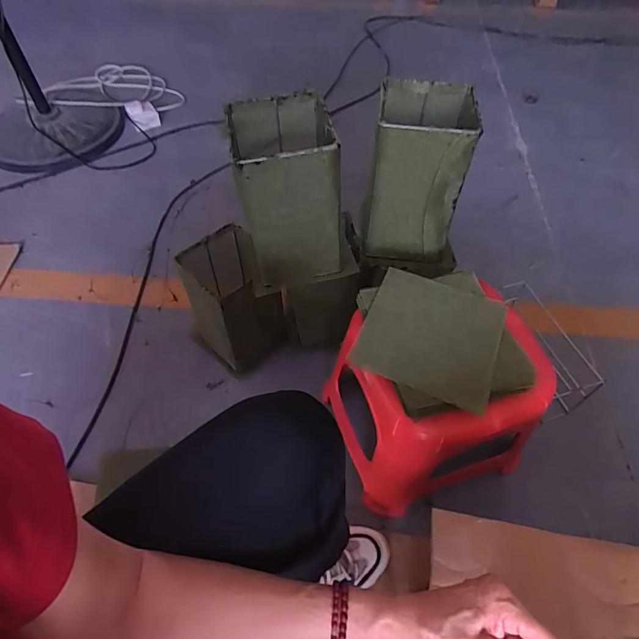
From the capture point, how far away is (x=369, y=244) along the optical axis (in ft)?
2.544

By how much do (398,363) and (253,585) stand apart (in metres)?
0.325

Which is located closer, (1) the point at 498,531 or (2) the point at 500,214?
(1) the point at 498,531

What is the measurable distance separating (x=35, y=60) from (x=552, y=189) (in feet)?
6.649

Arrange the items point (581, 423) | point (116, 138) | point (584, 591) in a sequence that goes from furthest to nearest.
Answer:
point (116, 138) → point (581, 423) → point (584, 591)

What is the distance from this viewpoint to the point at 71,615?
0.277 m

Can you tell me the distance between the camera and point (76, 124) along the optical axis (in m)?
1.387

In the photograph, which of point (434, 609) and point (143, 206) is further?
point (143, 206)

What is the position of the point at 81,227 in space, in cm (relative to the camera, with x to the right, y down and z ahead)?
(-65.7, -25.4, 123.0)

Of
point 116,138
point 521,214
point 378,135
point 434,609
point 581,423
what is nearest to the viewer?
point 434,609

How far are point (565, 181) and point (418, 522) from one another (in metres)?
1.100

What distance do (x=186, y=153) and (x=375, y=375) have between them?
3.518ft

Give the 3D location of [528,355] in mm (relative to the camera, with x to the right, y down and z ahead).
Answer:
(282, 49, 602)

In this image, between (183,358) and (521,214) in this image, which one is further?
(521,214)

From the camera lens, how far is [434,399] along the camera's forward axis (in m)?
0.555

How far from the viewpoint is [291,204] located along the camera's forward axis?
2.055 ft

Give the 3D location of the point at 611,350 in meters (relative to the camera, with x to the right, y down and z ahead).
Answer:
(0.618, 0.067, 0.944)

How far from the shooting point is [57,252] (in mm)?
1163

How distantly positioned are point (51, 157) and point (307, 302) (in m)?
1.029

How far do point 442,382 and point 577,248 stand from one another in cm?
85.7

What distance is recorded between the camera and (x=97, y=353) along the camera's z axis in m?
0.982

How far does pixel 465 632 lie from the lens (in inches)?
12.17

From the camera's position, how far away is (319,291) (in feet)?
2.649
